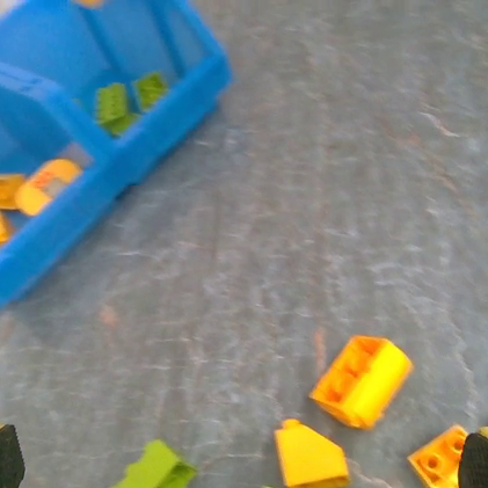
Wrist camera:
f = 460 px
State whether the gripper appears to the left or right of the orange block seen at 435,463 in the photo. left
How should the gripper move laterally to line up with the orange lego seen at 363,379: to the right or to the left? right
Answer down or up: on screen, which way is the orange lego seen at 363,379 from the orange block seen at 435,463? up
